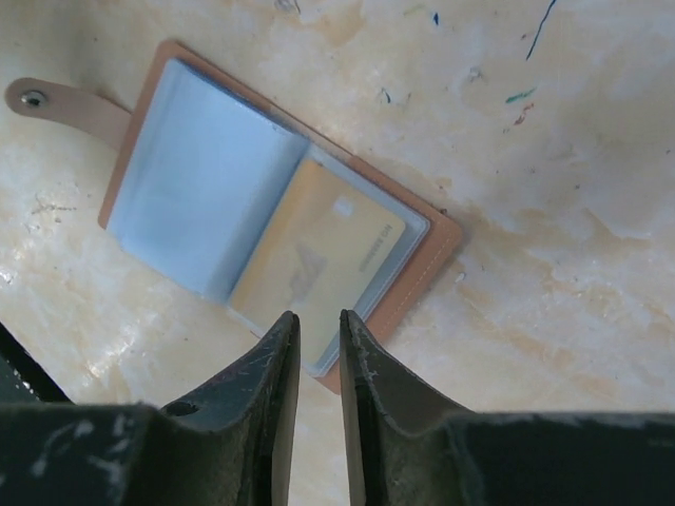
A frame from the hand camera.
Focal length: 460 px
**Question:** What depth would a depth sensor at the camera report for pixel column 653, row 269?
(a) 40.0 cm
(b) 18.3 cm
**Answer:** (b) 18.3 cm

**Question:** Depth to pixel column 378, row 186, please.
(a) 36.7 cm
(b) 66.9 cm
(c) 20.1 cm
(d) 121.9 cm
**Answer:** (c) 20.1 cm

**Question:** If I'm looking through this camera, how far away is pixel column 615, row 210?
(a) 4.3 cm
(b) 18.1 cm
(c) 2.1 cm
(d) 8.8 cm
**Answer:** (b) 18.1 cm

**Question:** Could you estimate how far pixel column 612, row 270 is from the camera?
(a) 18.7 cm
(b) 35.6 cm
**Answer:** (a) 18.7 cm

